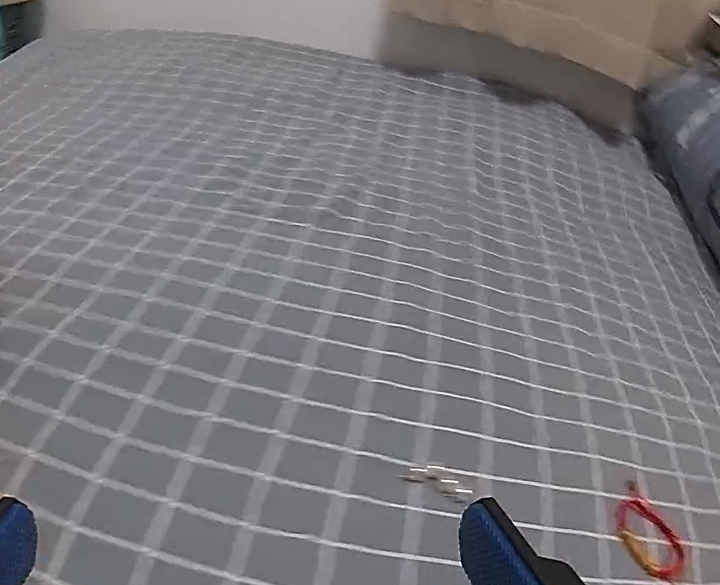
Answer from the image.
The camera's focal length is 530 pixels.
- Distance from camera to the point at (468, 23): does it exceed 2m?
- No
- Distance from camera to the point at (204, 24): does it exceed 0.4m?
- Yes
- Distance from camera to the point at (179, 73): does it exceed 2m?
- No
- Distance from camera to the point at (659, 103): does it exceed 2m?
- No
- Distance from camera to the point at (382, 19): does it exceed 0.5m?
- Yes
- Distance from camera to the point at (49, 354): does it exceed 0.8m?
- No
